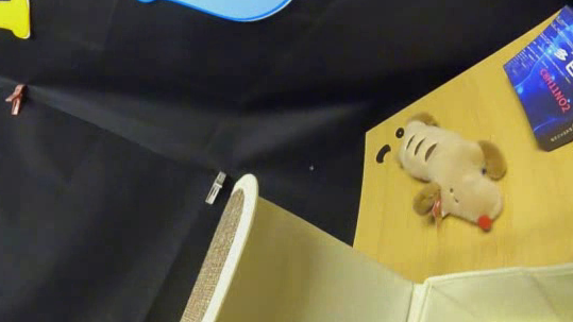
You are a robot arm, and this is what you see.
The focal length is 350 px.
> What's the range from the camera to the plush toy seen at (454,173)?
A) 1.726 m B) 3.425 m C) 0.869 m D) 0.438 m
D
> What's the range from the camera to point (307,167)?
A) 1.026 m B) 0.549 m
A
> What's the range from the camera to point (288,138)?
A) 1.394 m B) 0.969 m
B
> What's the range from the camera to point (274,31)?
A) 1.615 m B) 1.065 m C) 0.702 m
C
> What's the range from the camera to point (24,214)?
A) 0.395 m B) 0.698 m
B
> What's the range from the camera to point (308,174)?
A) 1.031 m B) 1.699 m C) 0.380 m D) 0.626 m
A
